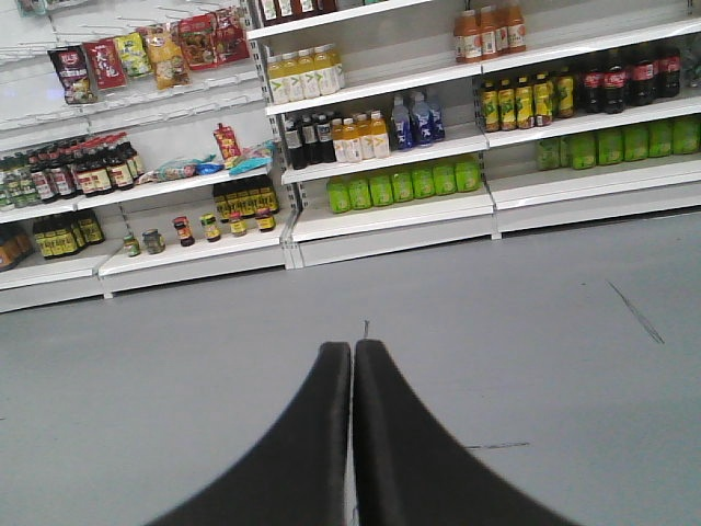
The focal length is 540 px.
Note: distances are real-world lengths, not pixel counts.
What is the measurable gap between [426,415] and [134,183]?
265.4 cm

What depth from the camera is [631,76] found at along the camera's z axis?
7.157 feet

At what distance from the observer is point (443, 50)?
2423mm

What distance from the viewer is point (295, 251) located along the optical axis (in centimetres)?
243.6

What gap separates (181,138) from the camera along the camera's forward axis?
2.69 m

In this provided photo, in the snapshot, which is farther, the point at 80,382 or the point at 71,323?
the point at 71,323

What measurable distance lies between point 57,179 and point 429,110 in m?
1.73

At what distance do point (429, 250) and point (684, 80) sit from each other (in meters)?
1.32

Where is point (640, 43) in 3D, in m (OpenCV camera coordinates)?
(1.221, -0.851, 2.272)

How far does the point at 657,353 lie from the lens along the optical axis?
148.2 cm

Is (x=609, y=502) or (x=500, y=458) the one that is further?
(x=500, y=458)

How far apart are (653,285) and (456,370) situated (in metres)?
0.74

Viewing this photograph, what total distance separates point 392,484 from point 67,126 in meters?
3.03

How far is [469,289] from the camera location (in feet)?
6.50

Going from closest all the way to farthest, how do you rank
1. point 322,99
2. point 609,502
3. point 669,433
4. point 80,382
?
point 609,502 < point 669,433 < point 80,382 < point 322,99

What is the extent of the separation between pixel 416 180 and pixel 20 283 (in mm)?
1944

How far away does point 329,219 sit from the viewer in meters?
2.52

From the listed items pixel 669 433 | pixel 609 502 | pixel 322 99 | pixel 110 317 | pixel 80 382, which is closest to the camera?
pixel 609 502

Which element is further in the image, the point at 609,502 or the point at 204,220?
the point at 204,220

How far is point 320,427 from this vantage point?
0.08 meters

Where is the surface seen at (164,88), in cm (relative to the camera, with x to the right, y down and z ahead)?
(-84.1, -73.6, 252.0)

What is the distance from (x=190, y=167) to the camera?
2439 millimetres

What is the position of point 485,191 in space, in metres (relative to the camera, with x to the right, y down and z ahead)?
(0.622, -0.252, 2.437)
